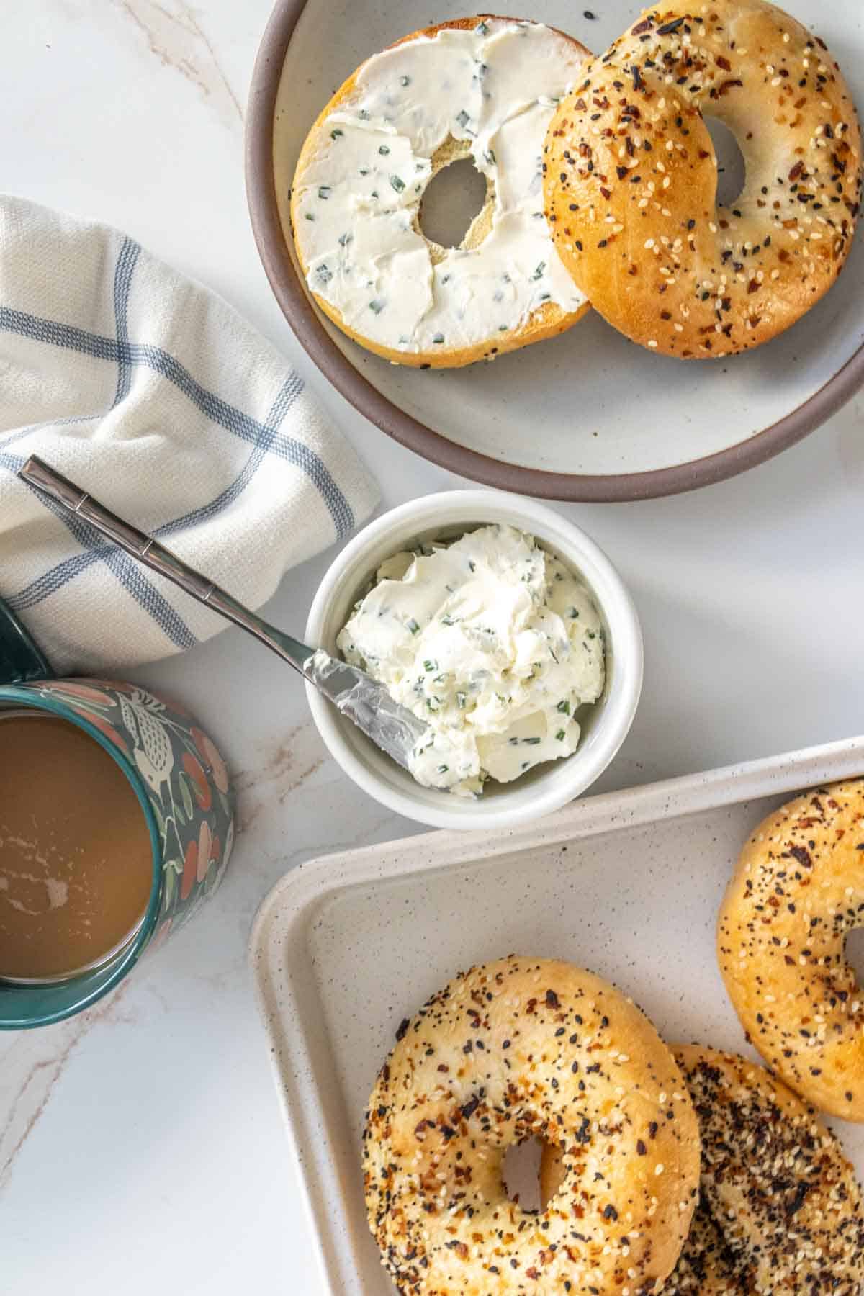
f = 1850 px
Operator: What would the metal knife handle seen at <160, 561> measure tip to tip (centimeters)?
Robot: Along its longest axis, the metal knife handle seen at <160, 561> measures 9.7cm.
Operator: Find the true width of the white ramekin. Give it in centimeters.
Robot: Measured across, the white ramekin comes to 9.6cm.
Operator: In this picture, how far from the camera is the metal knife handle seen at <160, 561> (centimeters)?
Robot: The depth of the metal knife handle seen at <160, 561> is 52.1cm.
